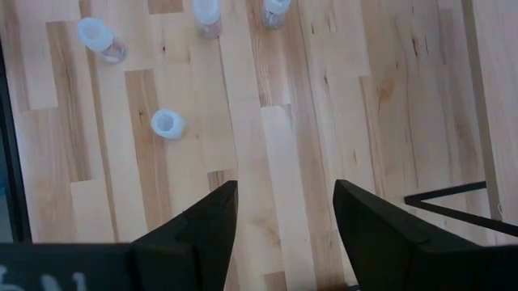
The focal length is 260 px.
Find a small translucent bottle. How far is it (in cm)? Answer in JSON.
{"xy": [98, 39], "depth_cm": 29.6}
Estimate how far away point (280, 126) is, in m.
0.382
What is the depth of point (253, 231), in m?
0.375
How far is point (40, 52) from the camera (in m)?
0.340
